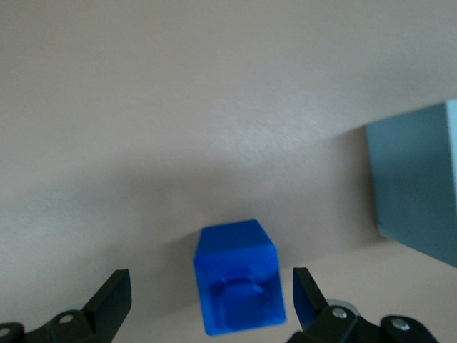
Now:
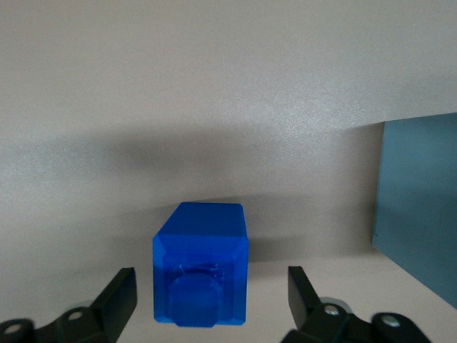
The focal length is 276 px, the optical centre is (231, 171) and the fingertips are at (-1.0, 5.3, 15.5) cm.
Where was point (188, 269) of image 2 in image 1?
[230, 281]
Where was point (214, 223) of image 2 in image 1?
[241, 238]
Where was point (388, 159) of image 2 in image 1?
[376, 155]
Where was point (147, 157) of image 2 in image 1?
[163, 191]
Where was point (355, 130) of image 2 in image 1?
[342, 136]
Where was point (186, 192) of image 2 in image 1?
[205, 217]
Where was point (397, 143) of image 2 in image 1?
[381, 141]
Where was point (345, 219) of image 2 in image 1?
[350, 214]
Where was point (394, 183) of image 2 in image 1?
[386, 174]
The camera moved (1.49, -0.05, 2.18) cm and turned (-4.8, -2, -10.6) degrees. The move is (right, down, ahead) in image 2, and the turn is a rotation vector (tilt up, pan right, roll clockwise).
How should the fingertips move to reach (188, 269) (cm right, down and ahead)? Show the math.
In image 1: (230, 281)
Lens distortion: small
Corrected for the turn = (230, 281) rotated by (4.8, 2, 10.6) degrees = (222, 254)
Shift in x = 222 - 188 = 34 px
Pixels from centre = 222 - 231 = -9 px
Depth = (focal length * move right - pixels from centre * move ahead) / shift = (276 * 1.49 - (-9) * 2.18) / 34 = (411.24 - (-19.62)) / 34 = 430.86 / 34 = 12.7 cm
Right of the camera = (x - centre x) * depth / focal length = (188 - 231) * 12.7 / 276 = -2.0 cm
Down from the camera = (y - centre y) * depth / focal length = (269 - 171) * 12.7 / 276 = 4.5 cm
Offset = (right, down, depth) - fingertips = (-2.0, 4.5, 12.7) - (-1.0, 5.3, 15.5) = (-1.0, -0.8, -2.8) cm
If I closed now, would that point be between the fingertips? maybe
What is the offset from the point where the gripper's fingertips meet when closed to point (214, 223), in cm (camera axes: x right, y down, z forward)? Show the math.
In image 1: (241, 238)
Lens distortion: small
Corrected for the turn = (241, 238) rotated by (4.8, 2, 10.6) degrees = (240, 216)
Shift in x = 240 - 214 = 26 px
Pixels from centre = 240 - 231 = 9 px
Depth = (focal length * move right - pixels from centre * move ahead) / shift = (276 * 1.49 - 9 * 2.18) / 26 = (411.24 - 19.62) / 26 = 391.62 / 26 = 15.1 cm
Right of the camera = (x - centre x) * depth / focal length = (214 - 231) * 15.1 / 276 = -0.9 cm
Down from the camera = (y - centre y) * depth / focal length = (223 - 171) * 15.1 / 276 = 2.8 cm
Offset = (right, down, depth) - fingertips = (-0.9, 2.8, 15.1) - (-1.0, 5.3, 15.5) = (0.1, -2.5, -0.4) cm
If I closed now, would that point be between the fingertips? no
